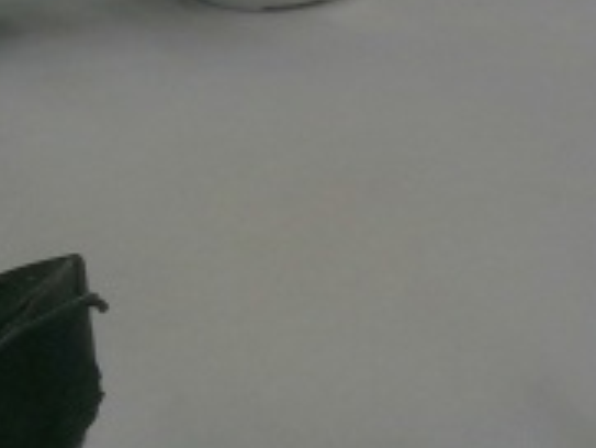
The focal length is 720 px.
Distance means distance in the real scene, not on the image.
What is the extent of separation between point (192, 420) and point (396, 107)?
18.5 centimetres

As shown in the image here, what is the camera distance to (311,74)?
36.0 cm

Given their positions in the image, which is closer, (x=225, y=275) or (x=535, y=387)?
(x=535, y=387)

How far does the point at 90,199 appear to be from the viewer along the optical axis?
0.934ft

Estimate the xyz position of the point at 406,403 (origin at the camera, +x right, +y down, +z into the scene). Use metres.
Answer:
(0.030, 0.049, 0.192)

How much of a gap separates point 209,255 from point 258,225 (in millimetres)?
22

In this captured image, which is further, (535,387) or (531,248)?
(531,248)

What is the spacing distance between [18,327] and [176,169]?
22.6 centimetres

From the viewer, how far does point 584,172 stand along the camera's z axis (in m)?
0.272

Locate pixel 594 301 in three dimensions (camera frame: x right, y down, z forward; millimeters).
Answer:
(93, 24, 216)

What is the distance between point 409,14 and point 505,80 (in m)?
0.099

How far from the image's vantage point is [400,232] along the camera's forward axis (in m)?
0.253

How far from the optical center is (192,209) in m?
0.274

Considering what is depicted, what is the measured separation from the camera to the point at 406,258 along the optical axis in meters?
0.240

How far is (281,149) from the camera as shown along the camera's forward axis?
0.998 feet

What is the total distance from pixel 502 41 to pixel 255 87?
0.136 meters

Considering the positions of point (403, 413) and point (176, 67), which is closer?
point (403, 413)

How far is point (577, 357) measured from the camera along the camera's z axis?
0.199 meters

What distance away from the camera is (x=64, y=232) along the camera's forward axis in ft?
0.882

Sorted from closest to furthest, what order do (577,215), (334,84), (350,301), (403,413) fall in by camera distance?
1. (403,413)
2. (350,301)
3. (577,215)
4. (334,84)

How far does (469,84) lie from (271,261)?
0.506ft

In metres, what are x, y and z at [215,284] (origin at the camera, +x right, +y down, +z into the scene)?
(-0.026, 0.020, 0.238)

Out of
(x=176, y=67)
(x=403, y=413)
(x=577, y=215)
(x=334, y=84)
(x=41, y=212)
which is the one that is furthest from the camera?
(x=176, y=67)
